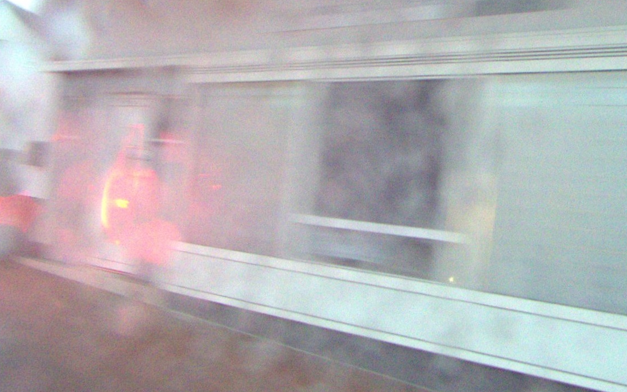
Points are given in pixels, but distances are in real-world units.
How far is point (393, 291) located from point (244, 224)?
1.81 meters

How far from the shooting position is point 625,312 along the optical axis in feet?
11.4

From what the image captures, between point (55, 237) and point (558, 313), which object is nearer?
point (558, 313)

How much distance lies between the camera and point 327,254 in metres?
5.02

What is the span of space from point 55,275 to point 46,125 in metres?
1.91

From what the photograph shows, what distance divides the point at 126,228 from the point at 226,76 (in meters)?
2.32

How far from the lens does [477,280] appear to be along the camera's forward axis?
4.11 metres

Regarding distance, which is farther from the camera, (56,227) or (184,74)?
(56,227)

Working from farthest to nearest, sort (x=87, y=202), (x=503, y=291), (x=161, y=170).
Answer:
(x=87, y=202) → (x=161, y=170) → (x=503, y=291)

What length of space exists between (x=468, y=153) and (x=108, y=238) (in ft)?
15.8

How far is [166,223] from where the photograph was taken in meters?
6.44

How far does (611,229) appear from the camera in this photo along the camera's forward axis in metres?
3.58

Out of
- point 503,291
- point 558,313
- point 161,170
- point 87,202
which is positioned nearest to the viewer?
point 558,313

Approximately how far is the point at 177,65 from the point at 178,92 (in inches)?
11.4

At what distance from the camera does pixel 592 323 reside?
356 centimetres

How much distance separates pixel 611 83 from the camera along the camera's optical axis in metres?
3.74

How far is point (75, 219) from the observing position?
7503 millimetres

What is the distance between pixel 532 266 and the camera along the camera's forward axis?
12.7 ft

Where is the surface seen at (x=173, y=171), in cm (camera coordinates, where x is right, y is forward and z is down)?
(-153, 647, -26)

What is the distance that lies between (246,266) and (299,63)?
1.94m

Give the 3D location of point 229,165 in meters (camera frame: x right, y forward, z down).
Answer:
(-0.82, 5.81, -0.30)

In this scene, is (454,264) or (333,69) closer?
(454,264)

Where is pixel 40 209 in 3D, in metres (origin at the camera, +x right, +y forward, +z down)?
(-3.45, 7.73, 0.18)
